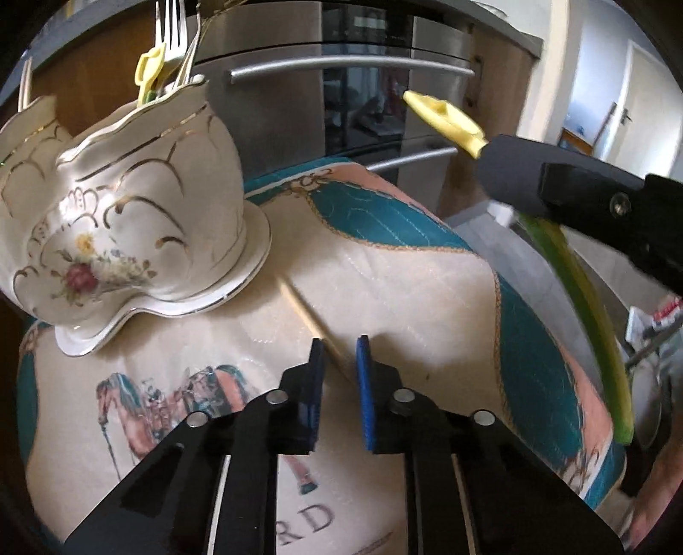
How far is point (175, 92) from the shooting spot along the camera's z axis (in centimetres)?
6.1

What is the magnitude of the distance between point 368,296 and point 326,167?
14.8 centimetres

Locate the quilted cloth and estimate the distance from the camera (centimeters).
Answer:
(384, 277), 15.8 centimeters

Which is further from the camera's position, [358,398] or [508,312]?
[508,312]

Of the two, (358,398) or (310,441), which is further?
(358,398)

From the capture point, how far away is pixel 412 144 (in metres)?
0.525

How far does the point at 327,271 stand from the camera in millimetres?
161

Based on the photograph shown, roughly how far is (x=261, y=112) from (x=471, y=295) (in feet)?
1.193

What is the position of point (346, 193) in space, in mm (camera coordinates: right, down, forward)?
(4, -73, 209)

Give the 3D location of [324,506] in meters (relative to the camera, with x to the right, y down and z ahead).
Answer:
(-0.008, 0.097, 0.083)

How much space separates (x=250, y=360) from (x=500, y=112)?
0.937 meters

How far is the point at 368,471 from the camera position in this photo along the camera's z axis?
0.093 meters

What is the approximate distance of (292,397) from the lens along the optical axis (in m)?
0.080

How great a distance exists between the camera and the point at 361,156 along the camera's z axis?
48.4 cm

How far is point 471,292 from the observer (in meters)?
0.150

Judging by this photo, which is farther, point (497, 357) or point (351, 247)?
point (351, 247)

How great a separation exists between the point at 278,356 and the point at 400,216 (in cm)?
13.2

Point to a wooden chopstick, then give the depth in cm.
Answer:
(305, 316), 14.2 cm

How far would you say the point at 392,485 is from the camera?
8.8 centimetres
